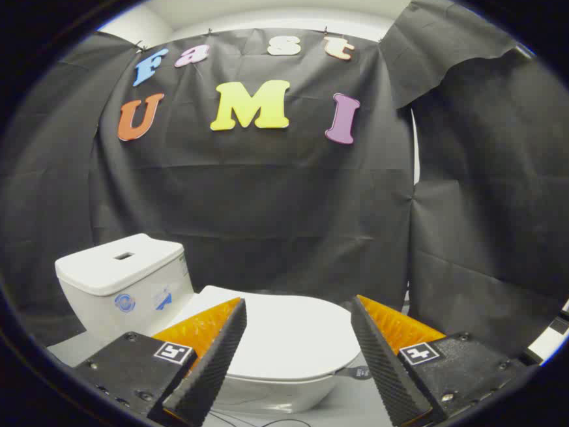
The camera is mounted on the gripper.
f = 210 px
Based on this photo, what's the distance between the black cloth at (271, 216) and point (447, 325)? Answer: 102.0 cm
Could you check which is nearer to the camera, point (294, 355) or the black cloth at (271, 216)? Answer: point (294, 355)
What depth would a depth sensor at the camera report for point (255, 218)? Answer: 104.1 cm
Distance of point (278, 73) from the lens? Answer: 89.0 cm
